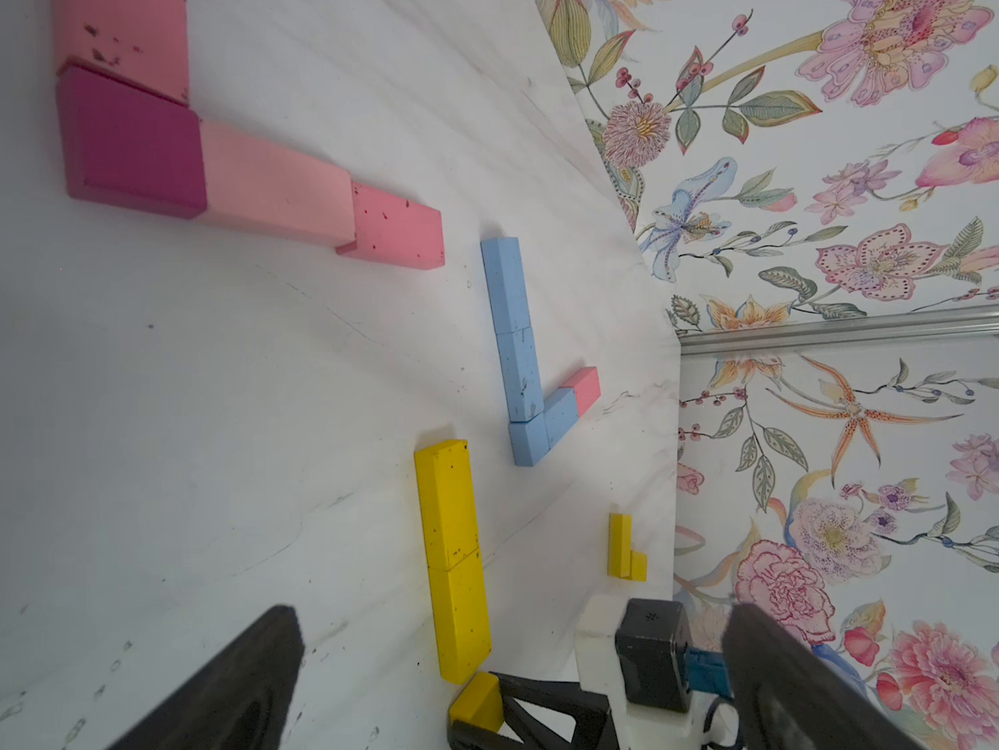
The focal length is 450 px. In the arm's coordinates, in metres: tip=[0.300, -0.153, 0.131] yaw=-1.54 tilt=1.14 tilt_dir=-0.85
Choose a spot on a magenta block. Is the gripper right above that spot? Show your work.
Magenta block: at (132, 150)
Spot straight below the gripper: (222, 561)
Offset right in the picture ≈ -0.043 m
Offset up in the picture ≈ 0.116 m
Picture right, in the arm's axes = (cos(yaw), sin(yaw)) = (cos(-1.54), sin(-1.54)) = (0.031, -1.000)
Picture up, in the arm's axes = (-sin(yaw), cos(yaw)) = (1.000, 0.031)
Move = offset right × picture right + offset up × picture up = -0.043 × (0.031, -1.000) + 0.116 × (1.000, 0.031) = (0.115, 0.047) m
Goal = tip + move = (0.300, -0.153) + (0.115, 0.047) = (0.415, -0.106) m
Length of the move = √(0.115² + 0.047²) = 0.124 m
Lined up (within 0.02 m)? 0.124 ≥ 0.02, so no
